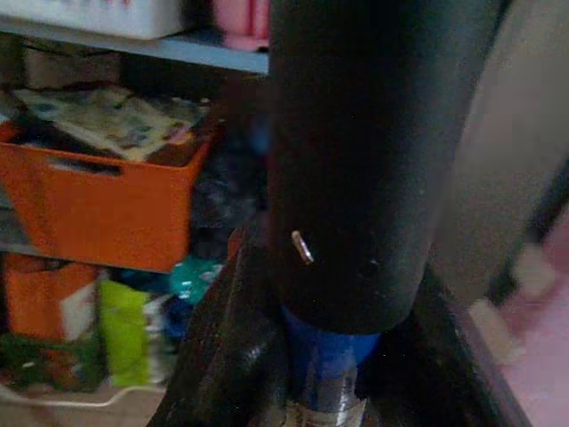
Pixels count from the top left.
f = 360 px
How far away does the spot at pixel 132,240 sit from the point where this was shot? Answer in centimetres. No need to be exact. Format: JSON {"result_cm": 55}
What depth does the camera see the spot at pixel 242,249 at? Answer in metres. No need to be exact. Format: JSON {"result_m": 0.07}
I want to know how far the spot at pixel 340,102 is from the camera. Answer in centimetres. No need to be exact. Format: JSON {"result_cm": 5}
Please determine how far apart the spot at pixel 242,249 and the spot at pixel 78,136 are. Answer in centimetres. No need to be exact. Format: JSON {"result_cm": 54}
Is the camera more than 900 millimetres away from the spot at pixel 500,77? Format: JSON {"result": false}
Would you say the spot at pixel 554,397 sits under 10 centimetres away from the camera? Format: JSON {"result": false}
